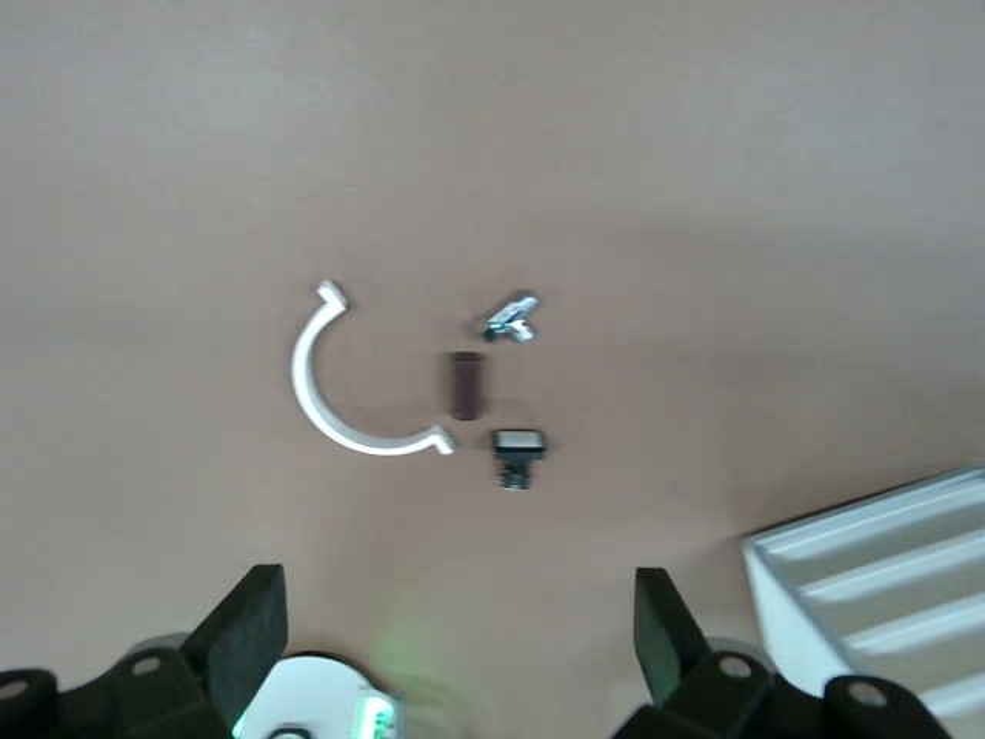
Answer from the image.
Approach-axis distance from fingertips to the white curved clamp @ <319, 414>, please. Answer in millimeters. Approximately 402mm.
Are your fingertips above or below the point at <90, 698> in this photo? The fingertips appear above the point at <90, 698> in the photo.
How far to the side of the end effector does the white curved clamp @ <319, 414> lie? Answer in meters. That's 0.159m left.
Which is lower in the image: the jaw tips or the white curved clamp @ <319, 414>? In the image, the jaw tips appear lower than the white curved clamp @ <319, 414>.
